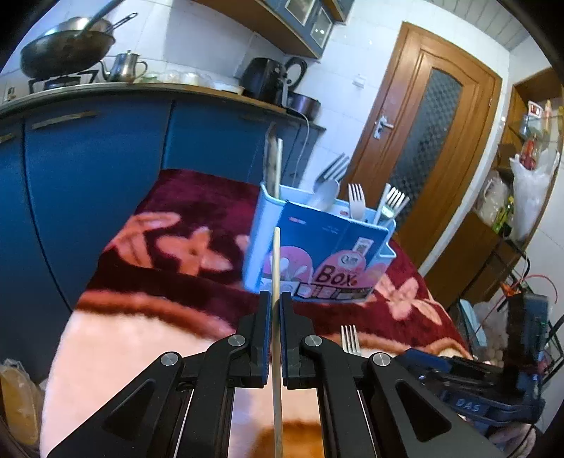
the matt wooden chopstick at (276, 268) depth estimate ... 14 cm.
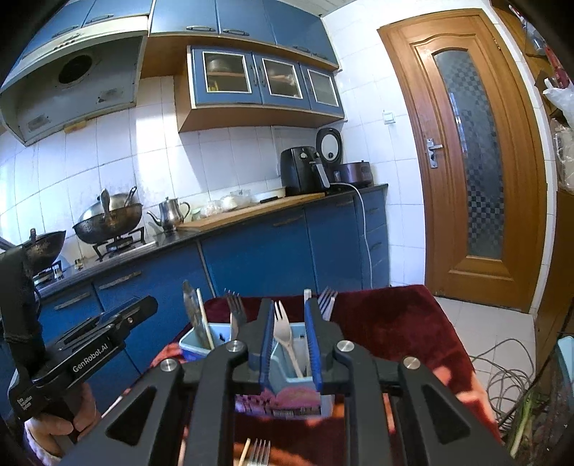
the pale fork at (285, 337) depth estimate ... 26 cm.
